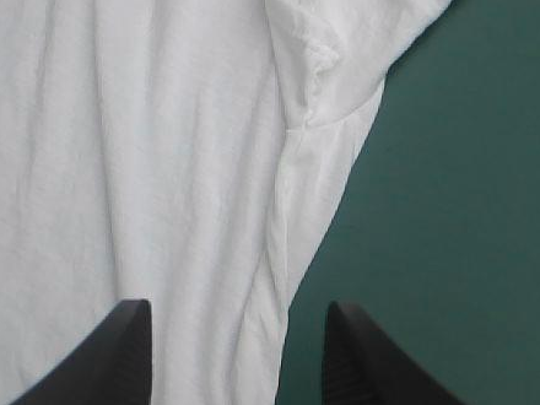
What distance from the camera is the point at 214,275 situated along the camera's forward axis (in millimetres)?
363

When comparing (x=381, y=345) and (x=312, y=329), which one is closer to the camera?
(x=381, y=345)

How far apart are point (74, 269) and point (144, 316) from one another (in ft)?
0.890

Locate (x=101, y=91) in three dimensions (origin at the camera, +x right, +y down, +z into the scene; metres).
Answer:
(-0.110, -0.073, 0.389)

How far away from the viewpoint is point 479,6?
40.1cm

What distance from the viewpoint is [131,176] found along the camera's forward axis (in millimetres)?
378

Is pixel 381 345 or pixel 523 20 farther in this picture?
pixel 523 20

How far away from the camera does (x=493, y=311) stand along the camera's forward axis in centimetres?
36.1

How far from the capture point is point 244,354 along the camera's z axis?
353 mm

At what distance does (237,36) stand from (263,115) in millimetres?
59

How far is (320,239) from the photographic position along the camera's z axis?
0.369 m

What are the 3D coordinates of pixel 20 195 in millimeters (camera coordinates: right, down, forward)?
(-157, -4, 374)

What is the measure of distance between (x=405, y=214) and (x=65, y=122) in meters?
0.222

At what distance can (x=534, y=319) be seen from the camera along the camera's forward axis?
35.9 cm

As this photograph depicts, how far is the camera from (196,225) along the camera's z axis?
1.215 ft

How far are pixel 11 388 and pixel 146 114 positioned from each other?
0.183 meters

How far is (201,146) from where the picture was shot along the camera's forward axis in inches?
15.04

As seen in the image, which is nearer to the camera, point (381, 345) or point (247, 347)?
point (381, 345)

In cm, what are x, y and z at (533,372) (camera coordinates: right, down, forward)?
(14.5, 9.4, 35.3)

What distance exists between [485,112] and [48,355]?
303 millimetres

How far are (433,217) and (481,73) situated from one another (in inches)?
3.89
